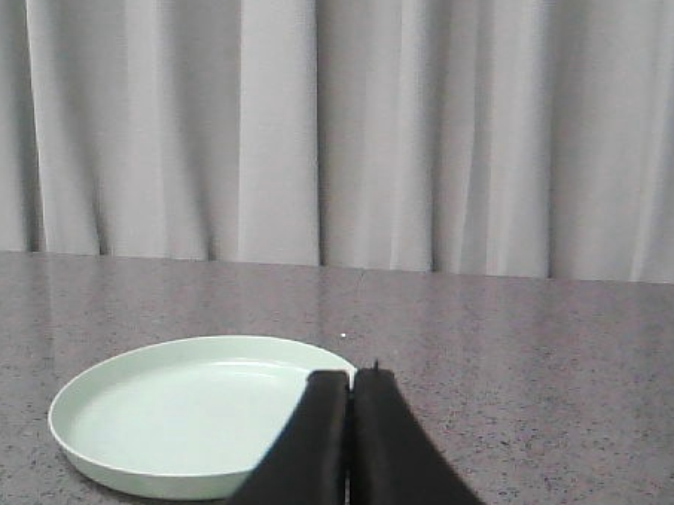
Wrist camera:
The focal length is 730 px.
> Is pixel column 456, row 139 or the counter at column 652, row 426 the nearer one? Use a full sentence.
Out of pixel column 456, row 139 and the counter at column 652, row 426, closest to the camera is the counter at column 652, row 426.
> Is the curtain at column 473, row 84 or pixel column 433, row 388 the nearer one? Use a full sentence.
Out of the curtain at column 473, row 84 and pixel column 433, row 388, closest to the camera is pixel column 433, row 388.
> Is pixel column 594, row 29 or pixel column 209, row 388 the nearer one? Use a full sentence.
Out of pixel column 594, row 29 and pixel column 209, row 388, closest to the camera is pixel column 209, row 388.
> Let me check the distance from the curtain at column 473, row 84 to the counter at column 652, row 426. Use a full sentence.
The real-world distance between the curtain at column 473, row 84 and the counter at column 652, row 426 is approximately 17.4 in.
